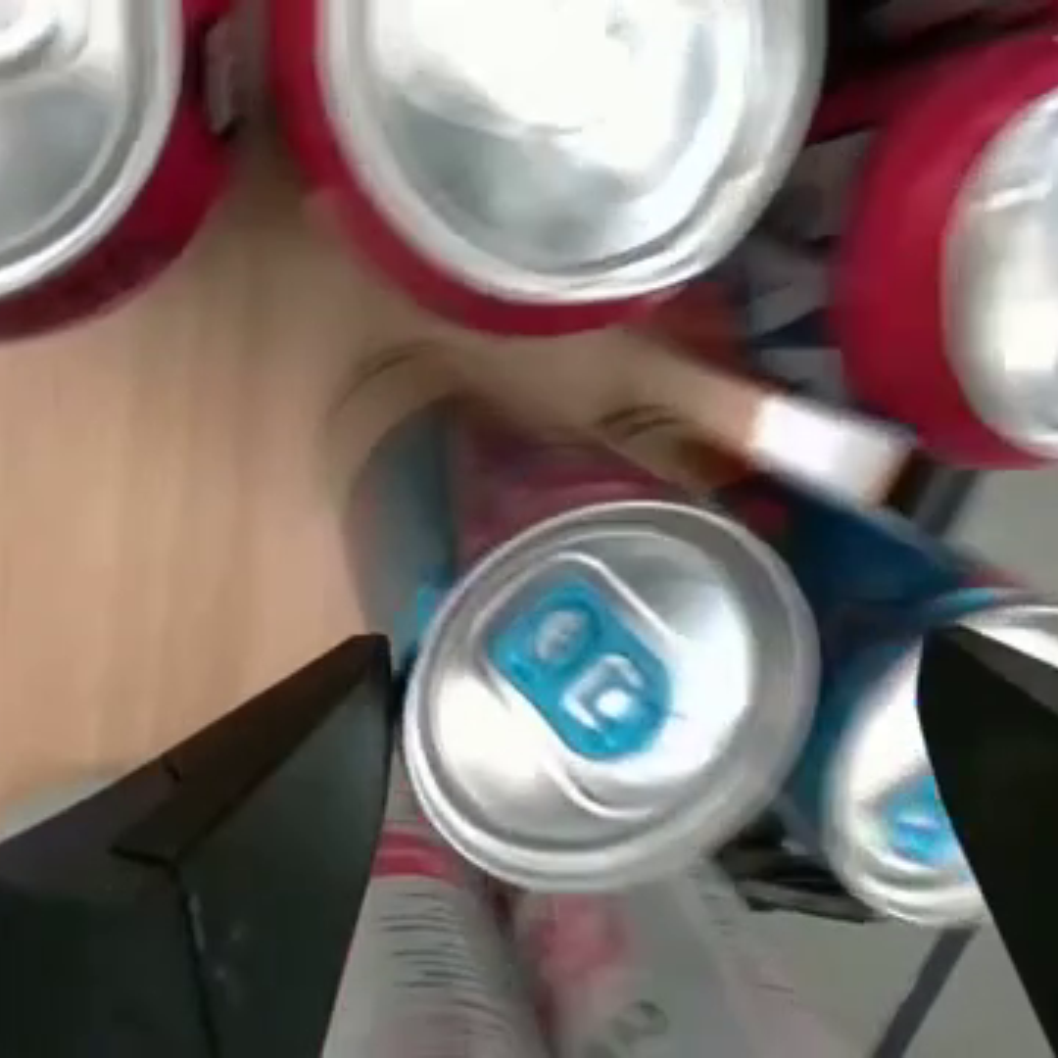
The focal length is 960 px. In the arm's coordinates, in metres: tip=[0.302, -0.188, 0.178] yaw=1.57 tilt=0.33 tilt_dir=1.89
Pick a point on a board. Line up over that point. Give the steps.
Board: pixel (119, 501)
Where the gripper would land: (633, 678)
Gap right in the image ≈ -0.071 m
Gap up in the image ≈ -0.004 m
Image right, in the arm's axes = (cos(yaw), sin(yaw)) = (cos(1.57), sin(1.57)) = (0.001, 1.000)
Image up, in the arm's axes = (-sin(yaw), cos(yaw)) = (-1.000, 0.001)
Move = gap right × image right + gap up × image up = -0.071 × (0.001, 1.000) + (-0.004) × (-1.000, 0.001) = (0.004, -0.071) m
Goal = tip + move = (0.302, -0.188) + (0.004, -0.071) = (0.306, -0.259) m
Length of the move = √(0.004² + (-0.071)²) = 0.071 m
Lined up to begin with (within 0.02 m)? 0.071 ≥ 0.02, so no
